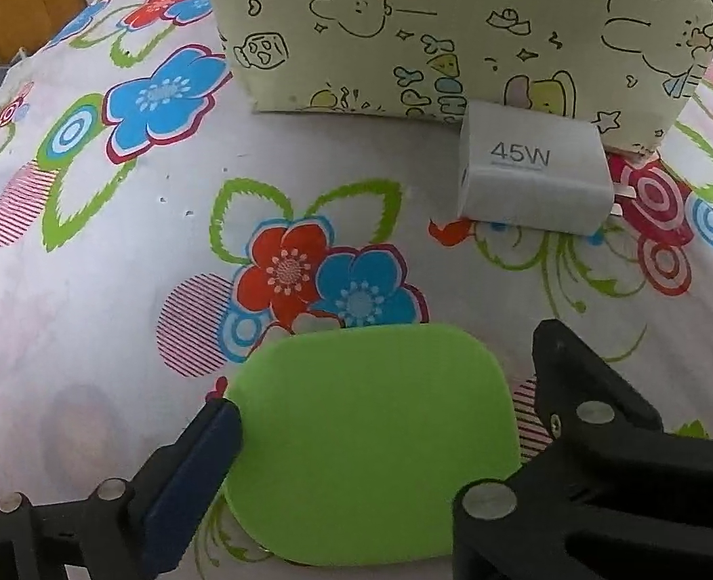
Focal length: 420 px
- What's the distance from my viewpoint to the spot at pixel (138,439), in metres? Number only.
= 0.124
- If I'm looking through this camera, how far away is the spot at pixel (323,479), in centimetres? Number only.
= 11.0
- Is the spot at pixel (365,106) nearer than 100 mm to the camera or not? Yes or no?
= No
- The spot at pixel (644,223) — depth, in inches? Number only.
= 5.8
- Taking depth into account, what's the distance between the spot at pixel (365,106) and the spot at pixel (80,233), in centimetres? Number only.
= 14.2
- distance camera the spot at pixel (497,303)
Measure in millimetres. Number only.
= 137
